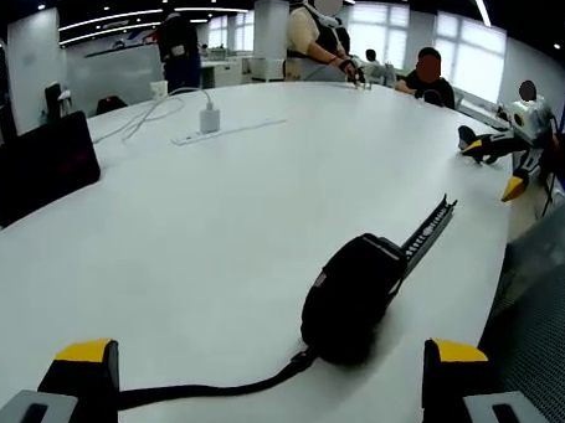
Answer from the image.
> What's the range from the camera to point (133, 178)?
approximately 38.7 cm
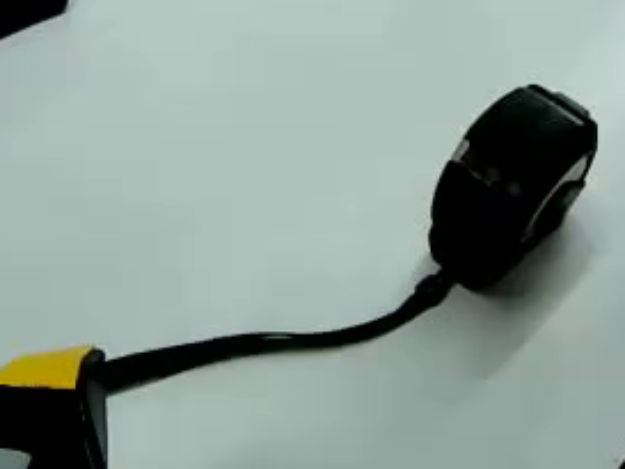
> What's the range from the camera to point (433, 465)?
approximately 17.6 cm
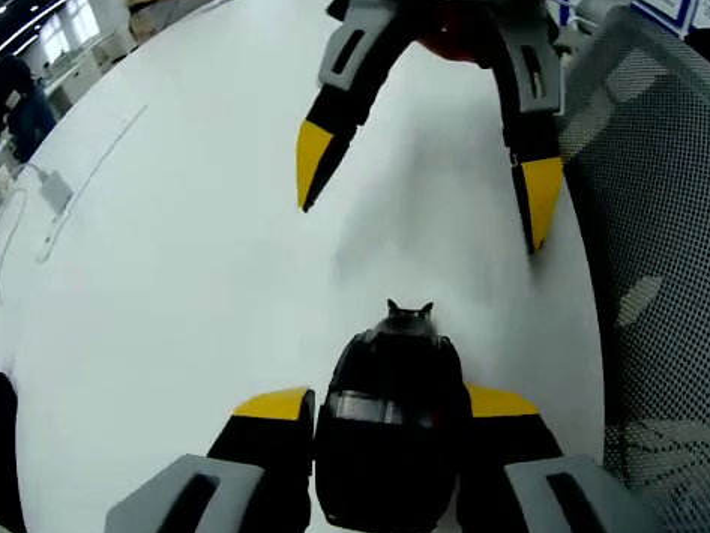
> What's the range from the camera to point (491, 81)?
approximately 29.5 cm
